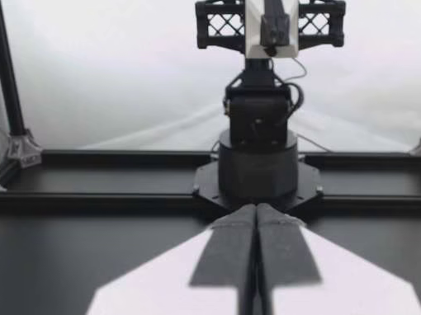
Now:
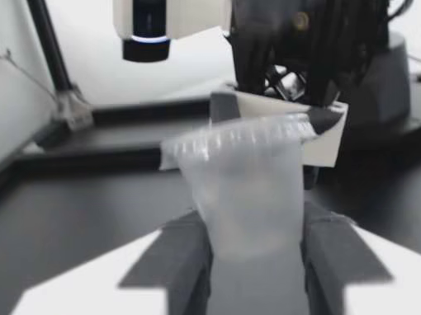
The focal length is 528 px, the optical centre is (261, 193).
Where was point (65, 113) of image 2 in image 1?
[18, 153]
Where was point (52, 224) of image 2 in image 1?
[28, 259]
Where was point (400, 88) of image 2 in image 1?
[291, 174]
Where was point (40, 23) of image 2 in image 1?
[6, 80]
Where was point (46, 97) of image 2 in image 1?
[3, 139]
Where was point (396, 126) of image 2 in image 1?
[286, 201]
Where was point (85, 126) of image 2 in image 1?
[34, 165]
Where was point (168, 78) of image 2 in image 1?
[107, 128]
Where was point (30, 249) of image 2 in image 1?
[15, 279]
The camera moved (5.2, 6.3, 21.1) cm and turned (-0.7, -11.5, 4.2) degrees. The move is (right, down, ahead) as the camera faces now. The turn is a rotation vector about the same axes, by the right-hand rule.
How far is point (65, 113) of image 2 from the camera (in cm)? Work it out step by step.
Same point in image 1: (18, 153)
Lens distortion: small
Without the rotation = (18, 153) rotated by (0.7, 11.5, -4.2) degrees = (135, 162)
Shift in x = 135 − 65 = 70 px
Pixels from centre = 135 − 261 = -126 px
Depth = (focal length × move right − pixels from centre × move ahead) / shift = (528 × 5.2 − (-126) × 21.1) / 70 = (2745.6 − (-2658.6)) / 70 = 5404.2 / 70 = 77.2 cm
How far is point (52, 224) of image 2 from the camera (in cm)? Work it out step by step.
Same point in image 1: (28, 259)
Lens distortion: small
Without the rotation = (28, 259) rotated by (0.7, 11.5, -4.2) degrees = (151, 261)
Shift in x = 151 − 52 = 99 px
Pixels from centre = 151 − 261 = -110 px
Depth = (focal length × move right − pixels from centre × move ahead) / shift = (528 × 5.2 − (-110) × 21.1) / 99 = (2745.6 − (-2321)) / 99 = 5066.6 / 99 = 51.2 cm
